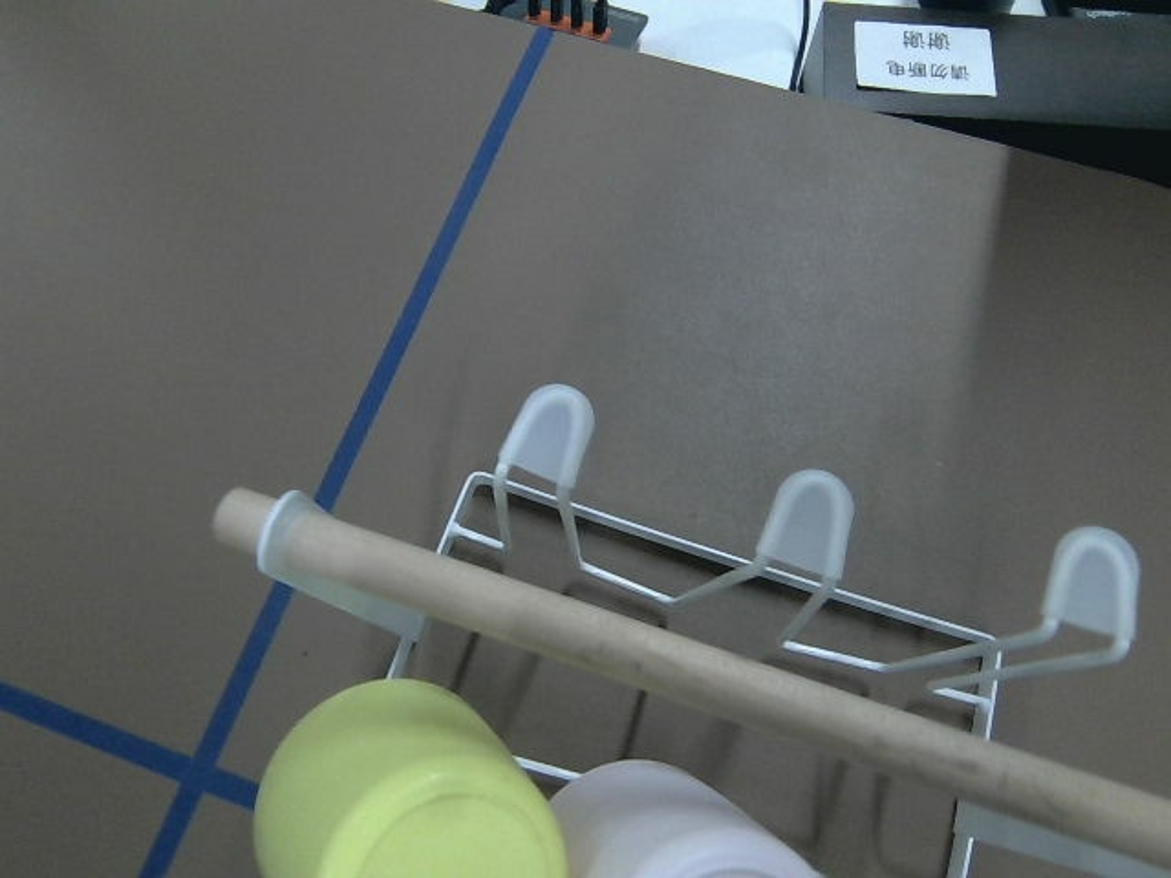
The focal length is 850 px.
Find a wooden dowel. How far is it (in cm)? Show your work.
Position in the image: (1074, 803)
Edges: (723, 718), (743, 659)
Size in the image = √((743 − 723)² + (718 − 659)²) = 62 px
Physical size ≈ 1.3 cm
Depth = focal length × physical size / size in the image = 850 × 1.3 / 62 = 17.8 cm
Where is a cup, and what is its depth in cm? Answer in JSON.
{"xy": [392, 781], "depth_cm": 18.4}
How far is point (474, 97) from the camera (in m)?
0.445
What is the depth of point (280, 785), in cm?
22.4
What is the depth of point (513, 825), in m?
0.188
